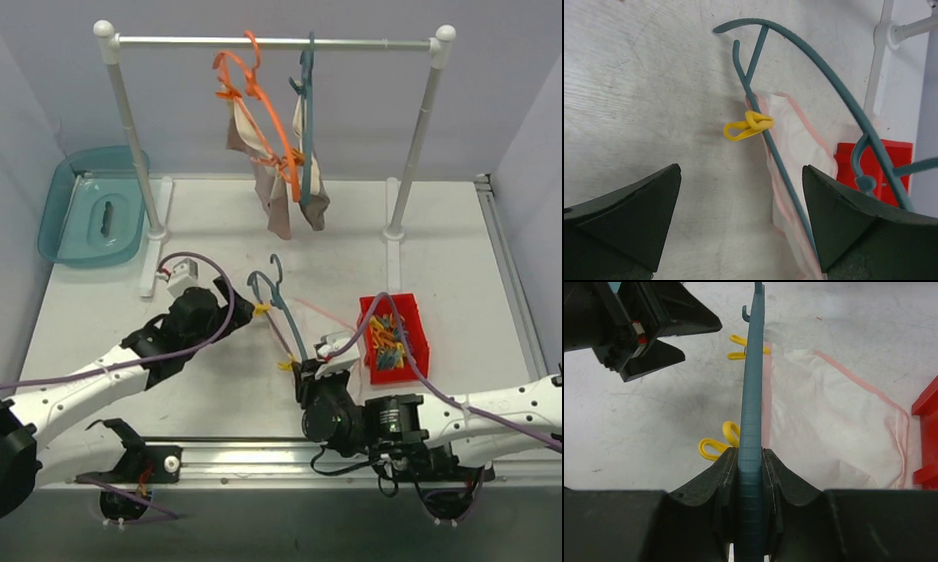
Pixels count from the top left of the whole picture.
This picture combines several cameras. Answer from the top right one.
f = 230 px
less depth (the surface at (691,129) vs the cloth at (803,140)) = The surface at (691,129).
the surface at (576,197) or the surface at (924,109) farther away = The surface at (924,109).
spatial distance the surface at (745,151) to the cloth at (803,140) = 10.8cm.
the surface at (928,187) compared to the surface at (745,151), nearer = The surface at (745,151).
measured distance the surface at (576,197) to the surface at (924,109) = 81.8cm.
